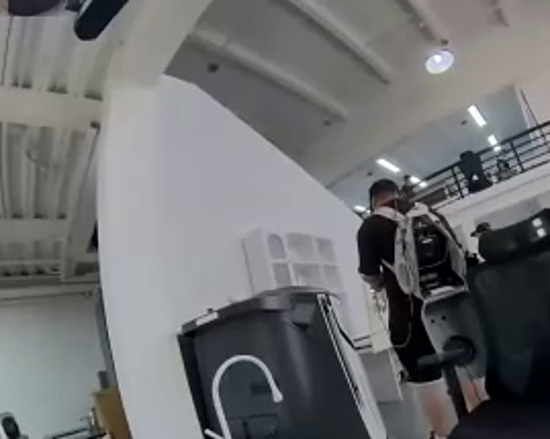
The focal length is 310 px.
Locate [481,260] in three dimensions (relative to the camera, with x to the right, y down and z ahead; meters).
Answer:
(0.870, 0.145, 1.116)

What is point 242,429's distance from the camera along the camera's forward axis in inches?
41.56

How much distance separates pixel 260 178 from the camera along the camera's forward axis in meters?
3.361

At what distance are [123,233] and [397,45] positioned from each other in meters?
5.938

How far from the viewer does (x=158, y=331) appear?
1.288 meters

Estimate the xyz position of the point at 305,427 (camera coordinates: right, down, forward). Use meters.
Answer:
(0.076, 0.751, 0.966)

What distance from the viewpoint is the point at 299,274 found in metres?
2.844

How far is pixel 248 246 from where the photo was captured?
2.868 meters

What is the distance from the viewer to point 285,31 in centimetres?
496.5

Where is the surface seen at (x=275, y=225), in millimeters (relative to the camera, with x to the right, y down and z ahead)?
(-3, 60, 3202)

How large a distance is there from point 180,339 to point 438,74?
6.244 metres

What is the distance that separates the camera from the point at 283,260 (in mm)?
2789

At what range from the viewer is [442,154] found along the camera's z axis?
555.6 cm

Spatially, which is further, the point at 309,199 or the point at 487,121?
the point at 487,121

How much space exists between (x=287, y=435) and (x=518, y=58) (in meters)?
6.524

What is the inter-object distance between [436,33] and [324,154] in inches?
128.32

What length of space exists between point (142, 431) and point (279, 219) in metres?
2.432

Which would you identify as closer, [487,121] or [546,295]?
[546,295]

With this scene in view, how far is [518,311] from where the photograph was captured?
2.818 feet

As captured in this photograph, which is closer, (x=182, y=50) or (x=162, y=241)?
(x=162, y=241)

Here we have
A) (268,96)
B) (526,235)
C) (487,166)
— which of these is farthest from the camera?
(268,96)

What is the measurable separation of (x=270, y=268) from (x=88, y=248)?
6.951 feet

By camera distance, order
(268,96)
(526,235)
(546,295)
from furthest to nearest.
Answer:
(268,96), (526,235), (546,295)
